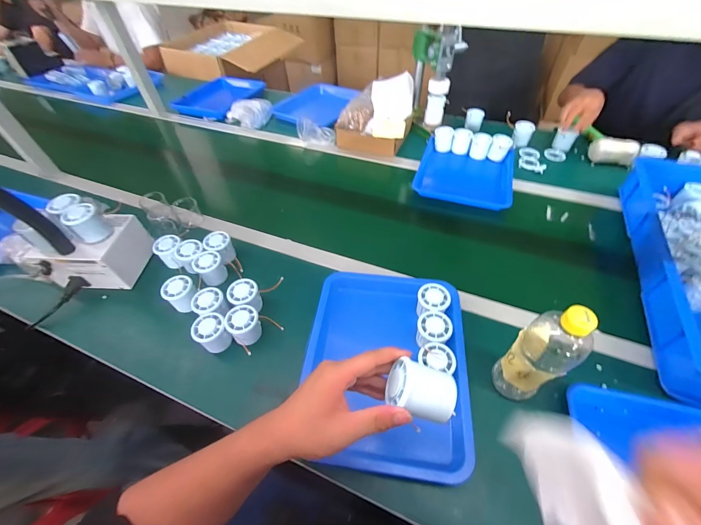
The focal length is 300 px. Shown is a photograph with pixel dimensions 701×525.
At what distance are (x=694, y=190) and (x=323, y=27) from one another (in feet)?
7.42

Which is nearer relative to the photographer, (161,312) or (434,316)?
(434,316)

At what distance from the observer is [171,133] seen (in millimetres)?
1347

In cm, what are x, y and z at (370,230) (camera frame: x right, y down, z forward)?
(8.1, -13.3, 127.4)

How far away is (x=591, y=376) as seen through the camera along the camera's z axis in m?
0.52

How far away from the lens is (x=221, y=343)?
0.56m

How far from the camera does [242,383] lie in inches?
22.00

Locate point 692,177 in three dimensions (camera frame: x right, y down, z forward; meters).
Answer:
(0.846, -0.212, 0.757)

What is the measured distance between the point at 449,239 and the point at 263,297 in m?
0.88

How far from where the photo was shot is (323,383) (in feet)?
1.00

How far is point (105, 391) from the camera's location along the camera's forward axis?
1021 mm

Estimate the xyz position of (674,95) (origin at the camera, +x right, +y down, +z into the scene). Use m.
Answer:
(1.045, -0.541, 0.986)

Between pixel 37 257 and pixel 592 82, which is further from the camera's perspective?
pixel 592 82

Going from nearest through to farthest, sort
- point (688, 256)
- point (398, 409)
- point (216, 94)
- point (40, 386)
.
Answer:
point (398, 409) → point (688, 256) → point (40, 386) → point (216, 94)

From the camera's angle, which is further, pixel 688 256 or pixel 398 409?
pixel 688 256

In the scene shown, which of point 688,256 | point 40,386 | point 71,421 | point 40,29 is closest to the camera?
point 688,256

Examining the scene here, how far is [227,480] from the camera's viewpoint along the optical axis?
0.32 m

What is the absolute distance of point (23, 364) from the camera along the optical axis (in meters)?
0.79

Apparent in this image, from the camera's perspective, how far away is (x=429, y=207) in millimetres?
1230

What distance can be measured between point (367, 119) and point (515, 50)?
611mm

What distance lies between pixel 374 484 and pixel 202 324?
377 millimetres

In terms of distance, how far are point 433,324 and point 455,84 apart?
1.04 metres

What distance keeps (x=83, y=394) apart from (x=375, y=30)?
8.879 ft
